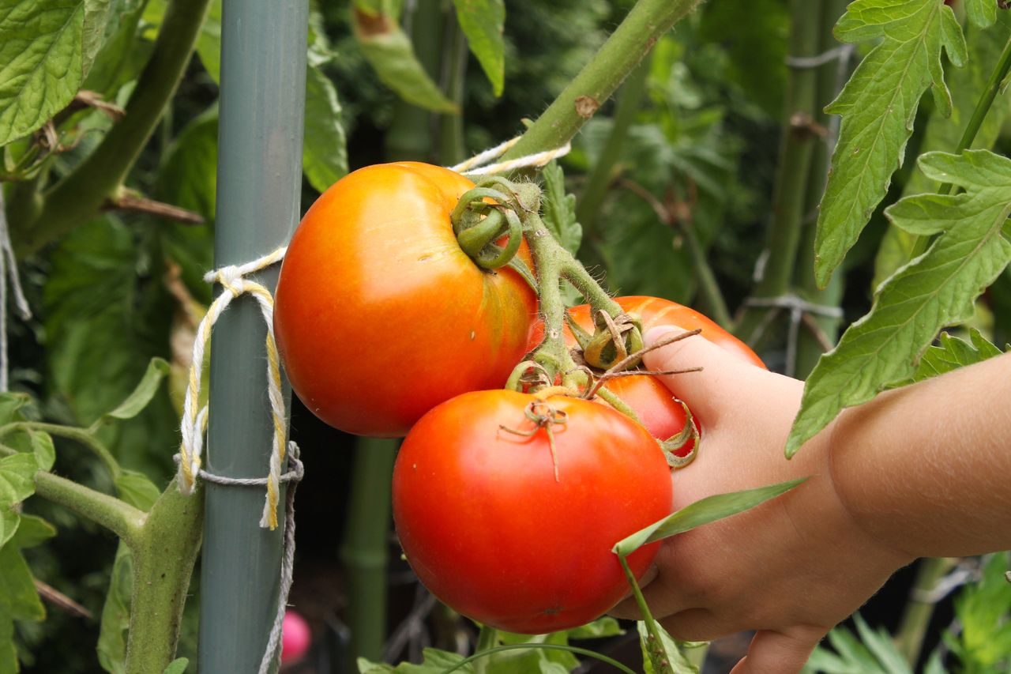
Work out how far the ripe red tomato at column 523, row 507 is from the camera's viewpoint. Report lengths in cm. Roughly is fine. Say it as you would aloud.
Forty-two centimetres.
Work out how far the tomato cluster at column 469, row 433 is from the camera's viewpoint. Report lengths in cm. Roughly is fine. Say it as you would aloud.
Forty-two centimetres.
Estimate how far the tomato cluster at column 469, row 433 lies from point column 595, row 454 in the physical scene. Report lengths in cm. Roughly is fine. Say it as you would aloud.
Four centimetres.
i need the depth for point column 595, row 454
Report lengths in cm. Roughly is fine. Say it as you would aloud.
Forty-two centimetres.
